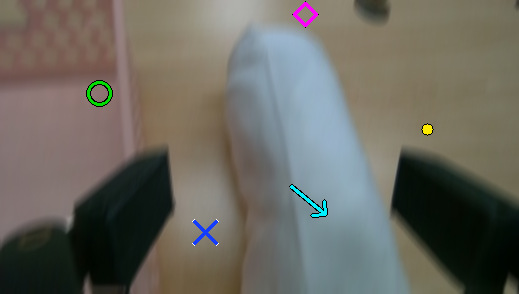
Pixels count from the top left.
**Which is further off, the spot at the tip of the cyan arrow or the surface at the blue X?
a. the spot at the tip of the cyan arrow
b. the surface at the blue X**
b

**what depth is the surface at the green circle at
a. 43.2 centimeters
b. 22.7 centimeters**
b

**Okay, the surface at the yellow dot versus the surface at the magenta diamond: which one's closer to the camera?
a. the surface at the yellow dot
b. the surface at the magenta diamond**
a

